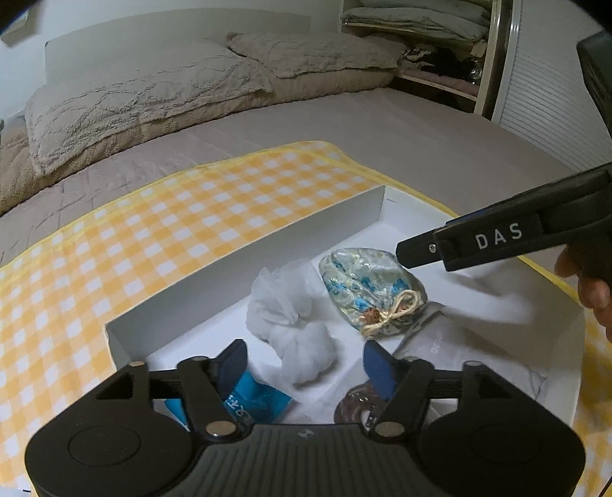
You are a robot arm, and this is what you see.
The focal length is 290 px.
Subtracting the depth of the white cotton ball at [306, 355] from that of point [140, 261] gives 0.09 m.
The camera is separated from the white open box at [244, 259] by 0.22 m.
From where the picture was taken, the yellow checked cloth at [153, 222] is about 0.31 m away.
The direct distance between the blue packet at [261, 406] and point [217, 414] works out to 0.10 m.
